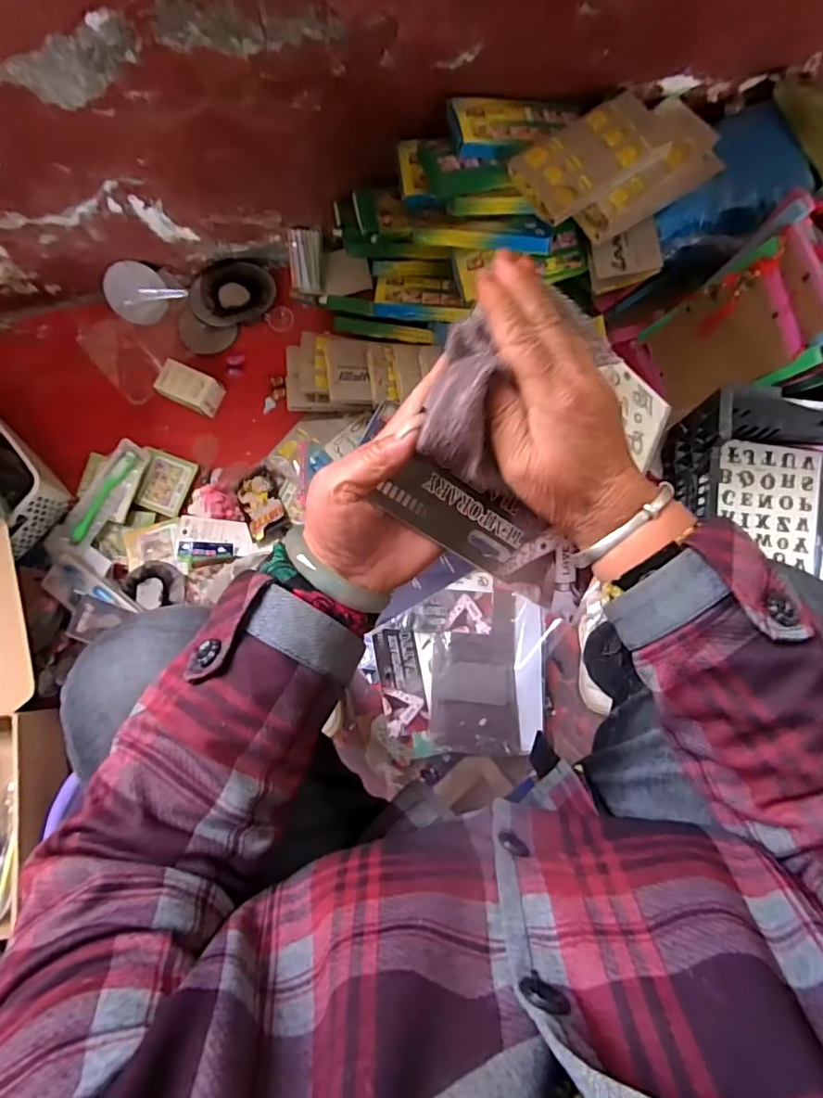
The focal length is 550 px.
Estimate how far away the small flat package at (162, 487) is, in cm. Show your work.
Endpoints: (175, 456), (154, 513)
Real span ≈ 9.4 cm
Span in the image = √((175 − 154)² + (513 − 456)²) = 61 px
Distance = focal length × real span ÷ span in the image = 550 × 9.4 ÷ 61 = 84.8 cm
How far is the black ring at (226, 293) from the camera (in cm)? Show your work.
Endpoints: (188, 295), (276, 294)
Real span ≈ 14.1 cm
Span in the image = √((276 − 188)² + (295 − 294)²) = 88 px
Distance = focal length × real span ÷ span in the image = 550 × 14.1 ÷ 88 = 88.1 cm
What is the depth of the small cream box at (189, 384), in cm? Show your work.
Endpoints: (158, 372), (222, 403)
Real span ≈ 10.9 cm
Span in the image = √((222 − 158)² + (403 − 372)²) = 71 px
Distance = focal length × real span ÷ span in the image = 550 × 10.9 ÷ 71 = 84.4 cm
